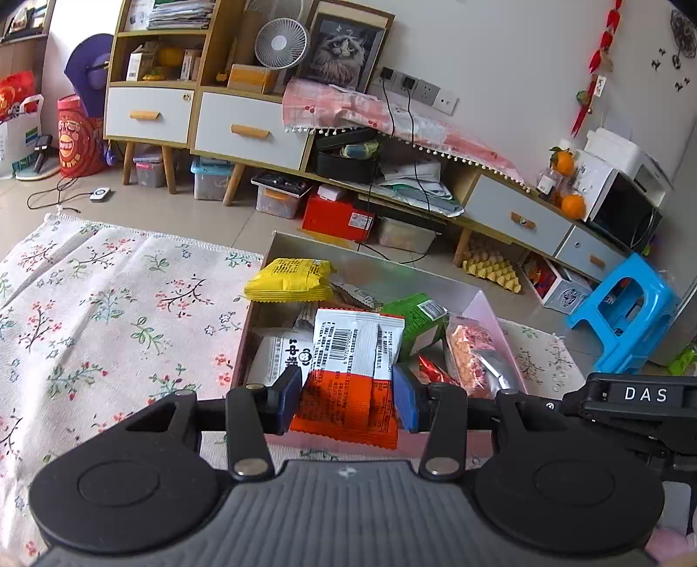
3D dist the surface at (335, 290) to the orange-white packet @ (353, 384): 14.1 centimetres.
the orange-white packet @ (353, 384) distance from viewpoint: 14.4 centimetres.
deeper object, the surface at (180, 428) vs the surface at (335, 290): The surface at (335, 290).
